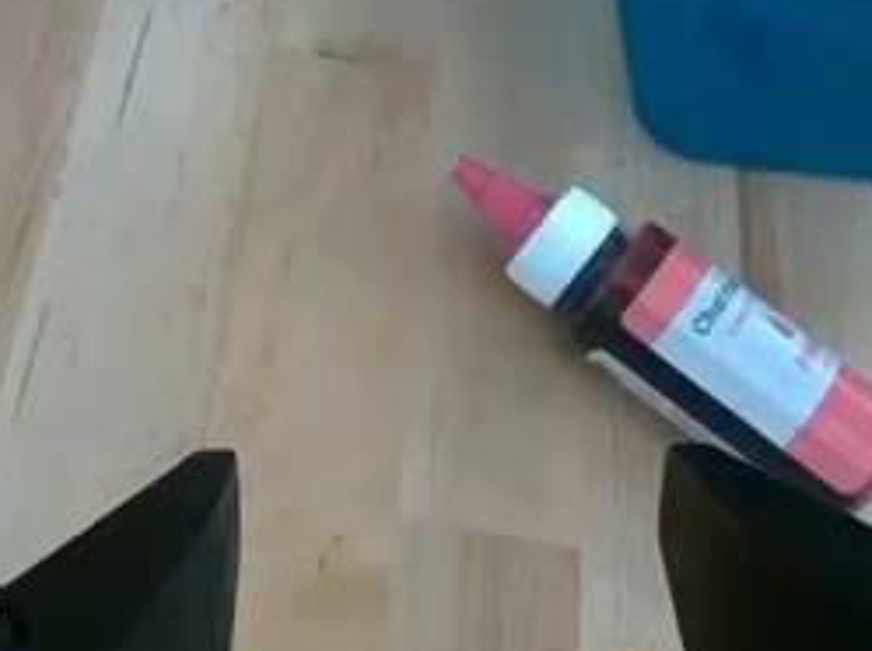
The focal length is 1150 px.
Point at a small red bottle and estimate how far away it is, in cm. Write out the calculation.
Location: (691, 341)
Opposite edges: (624, 387), (714, 266)
Size in the image = √((714 - 624)² + (387 - 266)²) = 151 px
Physical size ≈ 3.4 cm
Depth = focal length · physical size / size in the image = 1150 · 3.4 / 151 = 25.9 cm
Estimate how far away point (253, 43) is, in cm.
29.9
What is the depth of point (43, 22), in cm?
28.8
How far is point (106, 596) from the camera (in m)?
0.074
